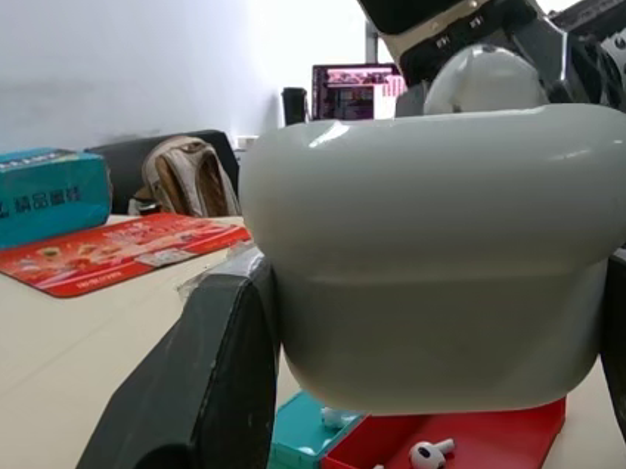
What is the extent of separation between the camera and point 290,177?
0.260 feet

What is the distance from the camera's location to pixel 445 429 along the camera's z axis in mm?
321

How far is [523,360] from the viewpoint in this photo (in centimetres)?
8.8

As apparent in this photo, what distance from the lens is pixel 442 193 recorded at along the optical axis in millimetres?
76

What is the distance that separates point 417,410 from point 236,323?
0.04 m

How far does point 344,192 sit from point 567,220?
0.03 m

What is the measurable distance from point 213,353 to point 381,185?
3.0cm

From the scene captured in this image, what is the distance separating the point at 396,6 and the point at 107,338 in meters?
0.40

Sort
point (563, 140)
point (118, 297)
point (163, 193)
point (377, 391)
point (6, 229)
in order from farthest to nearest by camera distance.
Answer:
point (163, 193)
point (6, 229)
point (118, 297)
point (377, 391)
point (563, 140)

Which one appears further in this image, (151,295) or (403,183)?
(151,295)

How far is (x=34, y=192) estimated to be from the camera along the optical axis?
2.591ft

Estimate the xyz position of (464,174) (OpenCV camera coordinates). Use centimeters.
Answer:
(2.0, -0.8, 7.5)

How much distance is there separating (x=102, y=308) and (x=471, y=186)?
20.84 inches

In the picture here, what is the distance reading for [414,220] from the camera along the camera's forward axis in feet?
0.25

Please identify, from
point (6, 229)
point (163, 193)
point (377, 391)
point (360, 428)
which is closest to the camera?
point (377, 391)

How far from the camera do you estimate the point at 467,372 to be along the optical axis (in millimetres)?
91

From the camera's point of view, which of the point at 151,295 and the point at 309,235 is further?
the point at 151,295

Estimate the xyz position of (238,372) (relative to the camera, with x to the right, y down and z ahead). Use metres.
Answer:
(-0.009, 0.017, 0.074)

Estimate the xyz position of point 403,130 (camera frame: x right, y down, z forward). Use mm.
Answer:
(12, -14, 80)

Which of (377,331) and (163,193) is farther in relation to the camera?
(163,193)

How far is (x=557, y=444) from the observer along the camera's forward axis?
1.007 ft

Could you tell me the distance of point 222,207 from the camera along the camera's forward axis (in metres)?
1.38

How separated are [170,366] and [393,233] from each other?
3.2 cm
